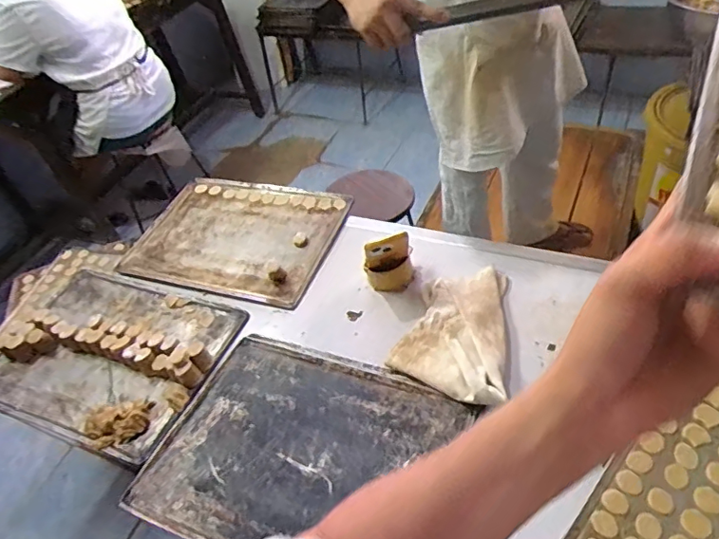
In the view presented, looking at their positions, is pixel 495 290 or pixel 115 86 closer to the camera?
pixel 495 290

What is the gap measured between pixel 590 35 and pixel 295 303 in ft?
6.597

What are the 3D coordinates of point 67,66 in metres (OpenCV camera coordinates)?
(-0.973, -0.680, 1.887)

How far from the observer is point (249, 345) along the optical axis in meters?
1.005

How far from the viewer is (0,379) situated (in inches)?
42.50

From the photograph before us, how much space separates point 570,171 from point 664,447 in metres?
1.563

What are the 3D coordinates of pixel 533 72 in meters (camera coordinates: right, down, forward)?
(0.417, -0.472, 1.270)

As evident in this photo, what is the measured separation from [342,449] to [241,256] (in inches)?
22.03

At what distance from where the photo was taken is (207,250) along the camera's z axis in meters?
1.238

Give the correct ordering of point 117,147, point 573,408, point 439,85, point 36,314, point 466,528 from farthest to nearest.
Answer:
point 117,147 → point 439,85 → point 36,314 → point 466,528 → point 573,408

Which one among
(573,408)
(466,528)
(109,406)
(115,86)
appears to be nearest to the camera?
(573,408)

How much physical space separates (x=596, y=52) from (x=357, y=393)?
213.5cm

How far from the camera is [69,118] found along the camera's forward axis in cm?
213.6

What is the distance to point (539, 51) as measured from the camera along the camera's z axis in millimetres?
1224

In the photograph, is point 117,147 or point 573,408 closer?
point 573,408

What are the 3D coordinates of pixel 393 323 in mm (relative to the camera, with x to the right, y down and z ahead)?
(66, 102, 1028)

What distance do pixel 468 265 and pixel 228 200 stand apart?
0.618 m

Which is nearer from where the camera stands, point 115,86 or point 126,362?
point 126,362

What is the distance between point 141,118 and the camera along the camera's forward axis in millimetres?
2163

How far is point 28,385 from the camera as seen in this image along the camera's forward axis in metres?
1.073

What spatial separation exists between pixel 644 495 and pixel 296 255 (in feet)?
2.652

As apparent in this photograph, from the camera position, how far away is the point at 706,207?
285 millimetres

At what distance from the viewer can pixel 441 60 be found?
1.248 metres
